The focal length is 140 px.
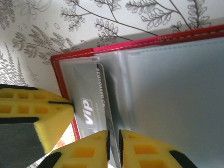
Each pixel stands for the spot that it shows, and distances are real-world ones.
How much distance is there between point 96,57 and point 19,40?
4.39 inches

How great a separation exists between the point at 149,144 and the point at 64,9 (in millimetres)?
109

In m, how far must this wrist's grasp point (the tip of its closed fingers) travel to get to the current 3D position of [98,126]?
0.024

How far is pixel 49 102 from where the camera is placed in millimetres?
116

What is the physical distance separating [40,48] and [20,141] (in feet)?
0.285

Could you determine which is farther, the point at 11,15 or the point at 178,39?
the point at 11,15

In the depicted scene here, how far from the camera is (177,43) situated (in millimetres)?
68

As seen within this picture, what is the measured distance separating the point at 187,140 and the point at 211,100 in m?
0.029

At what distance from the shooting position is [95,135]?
8.1cm

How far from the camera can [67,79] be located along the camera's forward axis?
0.399ft

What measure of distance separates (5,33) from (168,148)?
7.96 inches

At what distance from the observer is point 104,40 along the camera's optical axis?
0.094m

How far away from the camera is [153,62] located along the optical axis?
0.248 feet

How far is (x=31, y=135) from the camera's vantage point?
94 millimetres

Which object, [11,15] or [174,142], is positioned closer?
[174,142]

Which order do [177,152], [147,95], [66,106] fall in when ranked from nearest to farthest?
[177,152] < [147,95] < [66,106]

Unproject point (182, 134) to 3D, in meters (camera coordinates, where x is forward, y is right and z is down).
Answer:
(0.082, 0.042, 0.031)

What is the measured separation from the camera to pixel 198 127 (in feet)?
0.249

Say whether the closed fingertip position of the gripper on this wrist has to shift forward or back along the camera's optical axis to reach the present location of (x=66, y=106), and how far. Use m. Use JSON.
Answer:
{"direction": "forward", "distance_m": 0.027}

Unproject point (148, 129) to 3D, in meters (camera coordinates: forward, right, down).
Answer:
(0.092, 0.024, 0.031)

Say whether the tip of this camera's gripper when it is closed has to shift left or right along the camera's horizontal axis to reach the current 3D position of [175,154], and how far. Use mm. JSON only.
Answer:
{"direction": "right", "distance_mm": 26}

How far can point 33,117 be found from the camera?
0.095 meters

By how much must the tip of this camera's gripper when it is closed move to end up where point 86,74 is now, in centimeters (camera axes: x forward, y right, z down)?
(0.9, -2.1, -4.2)

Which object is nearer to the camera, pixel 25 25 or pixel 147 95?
pixel 147 95

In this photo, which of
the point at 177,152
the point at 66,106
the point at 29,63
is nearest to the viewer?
the point at 177,152

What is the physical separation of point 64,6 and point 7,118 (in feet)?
0.287

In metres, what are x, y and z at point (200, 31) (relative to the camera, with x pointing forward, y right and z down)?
(0.063, 0.041, -0.024)
